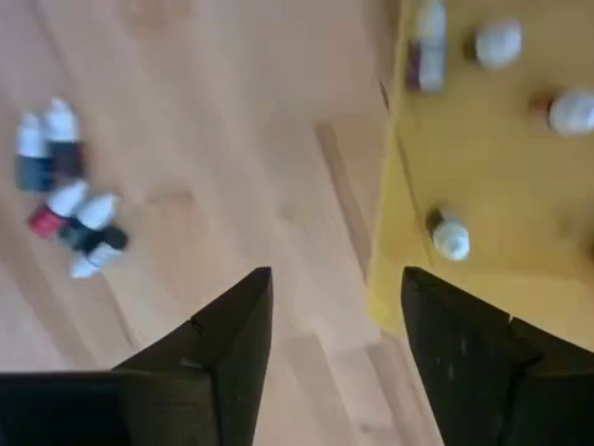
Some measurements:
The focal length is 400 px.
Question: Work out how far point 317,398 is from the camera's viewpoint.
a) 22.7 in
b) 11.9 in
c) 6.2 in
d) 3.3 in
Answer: b) 11.9 in

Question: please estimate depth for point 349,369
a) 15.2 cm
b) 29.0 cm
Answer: b) 29.0 cm

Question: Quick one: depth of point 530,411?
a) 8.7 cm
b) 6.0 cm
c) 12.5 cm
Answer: b) 6.0 cm

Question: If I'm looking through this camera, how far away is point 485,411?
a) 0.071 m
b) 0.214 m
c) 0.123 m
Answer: a) 0.071 m

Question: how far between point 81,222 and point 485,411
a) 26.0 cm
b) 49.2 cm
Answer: a) 26.0 cm

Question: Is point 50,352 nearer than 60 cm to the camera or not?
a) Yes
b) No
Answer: a) Yes

